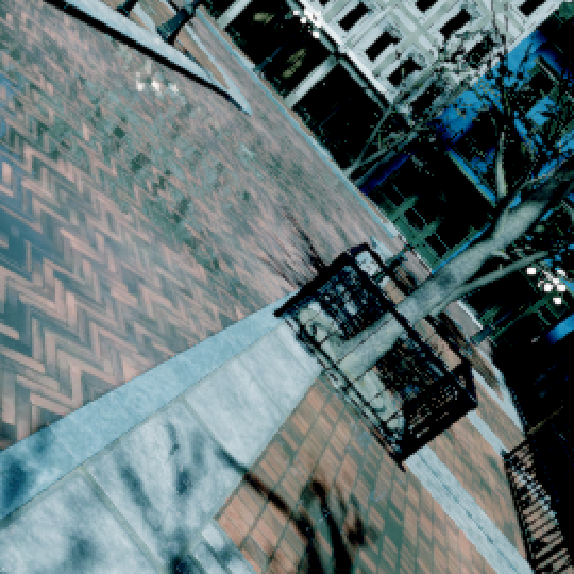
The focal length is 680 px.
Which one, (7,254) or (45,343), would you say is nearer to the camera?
(45,343)

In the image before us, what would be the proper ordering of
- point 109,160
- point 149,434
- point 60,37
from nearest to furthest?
1. point 149,434
2. point 109,160
3. point 60,37

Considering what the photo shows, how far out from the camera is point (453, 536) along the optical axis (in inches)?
275

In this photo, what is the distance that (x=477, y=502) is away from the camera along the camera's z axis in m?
8.68

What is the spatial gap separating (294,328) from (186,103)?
654cm

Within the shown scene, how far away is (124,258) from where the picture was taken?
5541 millimetres

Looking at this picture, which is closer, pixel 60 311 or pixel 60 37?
pixel 60 311

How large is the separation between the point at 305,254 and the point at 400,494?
563 cm

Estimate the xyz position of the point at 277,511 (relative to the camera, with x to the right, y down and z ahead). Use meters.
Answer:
(-0.06, 1.44, 4.42)

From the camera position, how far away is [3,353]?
3524 mm

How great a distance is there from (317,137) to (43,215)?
27.7 metres

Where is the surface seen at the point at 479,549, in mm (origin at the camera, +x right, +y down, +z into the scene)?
(2033, 2768, 7292)

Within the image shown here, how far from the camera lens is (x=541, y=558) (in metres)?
8.55

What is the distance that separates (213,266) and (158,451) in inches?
142

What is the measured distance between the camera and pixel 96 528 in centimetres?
300

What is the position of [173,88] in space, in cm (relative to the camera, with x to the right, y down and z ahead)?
(-210, -368, 1241)

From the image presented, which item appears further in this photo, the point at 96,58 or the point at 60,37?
the point at 96,58

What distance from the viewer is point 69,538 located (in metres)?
2.83

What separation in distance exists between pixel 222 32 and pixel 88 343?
28851 millimetres

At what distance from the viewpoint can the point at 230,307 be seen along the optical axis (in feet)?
22.2

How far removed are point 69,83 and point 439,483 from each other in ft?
20.2

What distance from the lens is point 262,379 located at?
5713 millimetres

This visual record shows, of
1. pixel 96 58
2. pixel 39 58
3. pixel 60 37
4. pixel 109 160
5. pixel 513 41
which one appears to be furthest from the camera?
pixel 513 41
